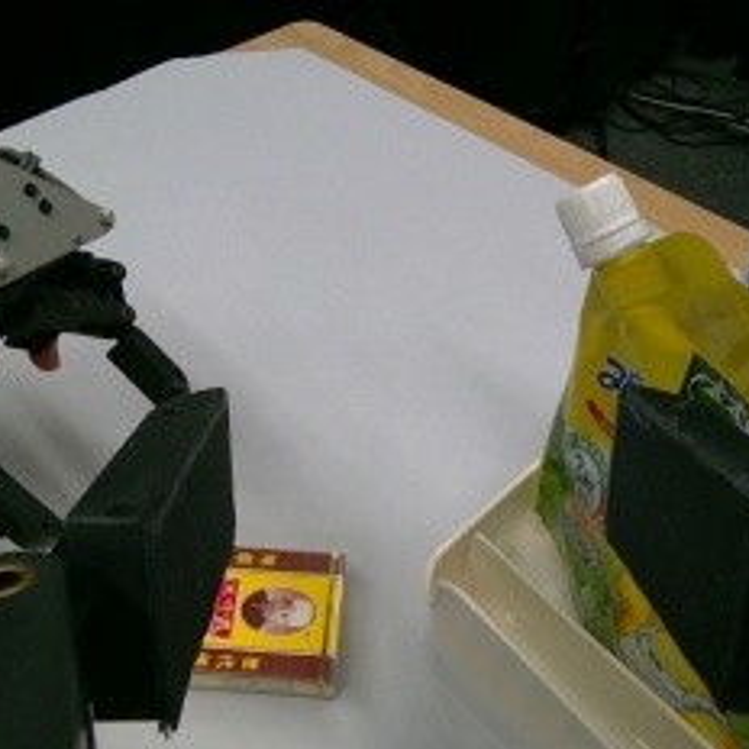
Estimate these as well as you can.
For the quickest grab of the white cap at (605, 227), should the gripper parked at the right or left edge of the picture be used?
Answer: right
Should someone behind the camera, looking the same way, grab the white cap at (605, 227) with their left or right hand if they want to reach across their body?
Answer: left
